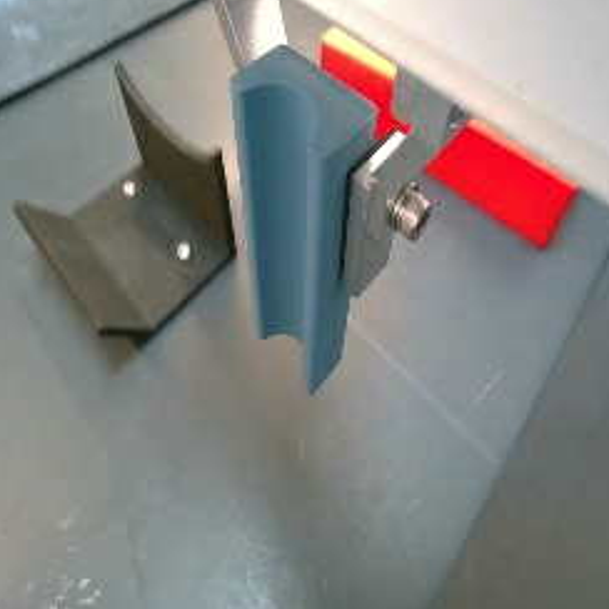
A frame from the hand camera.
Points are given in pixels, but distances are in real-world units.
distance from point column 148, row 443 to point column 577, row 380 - 260mm.
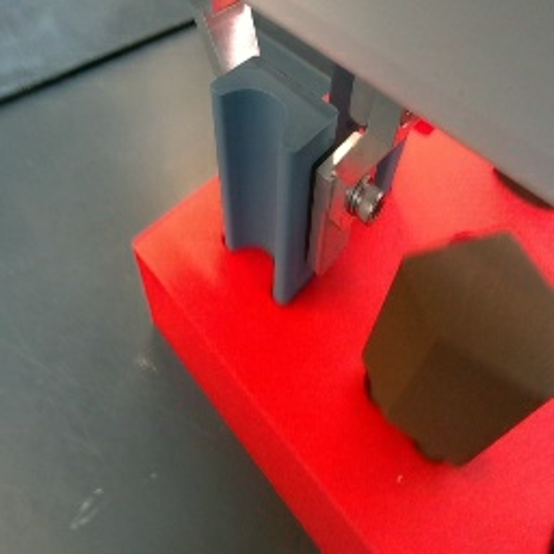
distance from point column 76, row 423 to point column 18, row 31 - 272mm.
